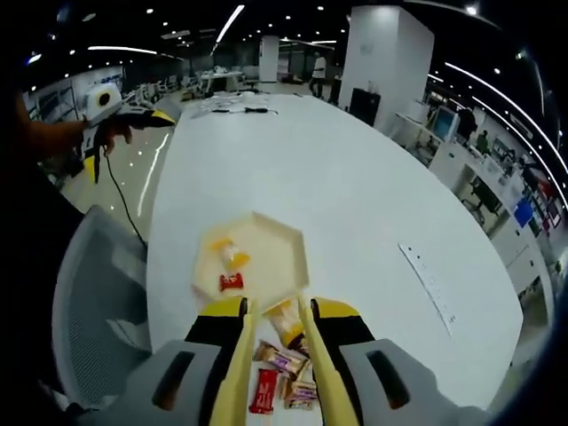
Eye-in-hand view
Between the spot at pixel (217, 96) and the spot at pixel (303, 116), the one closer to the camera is the spot at pixel (303, 116).
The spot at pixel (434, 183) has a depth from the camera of 65.7 cm.
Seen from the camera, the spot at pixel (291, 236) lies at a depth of 38.3 cm.
